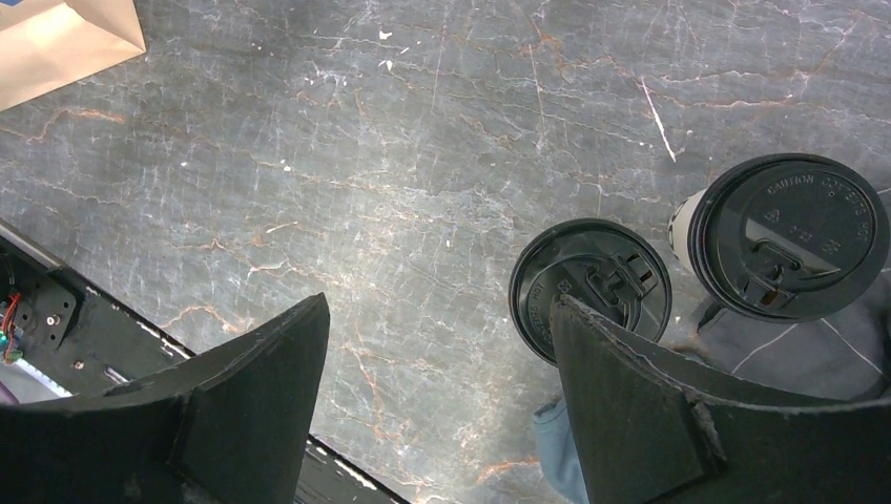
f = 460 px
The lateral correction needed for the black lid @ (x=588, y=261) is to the right.
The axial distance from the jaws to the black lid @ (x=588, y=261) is 0.07 m.
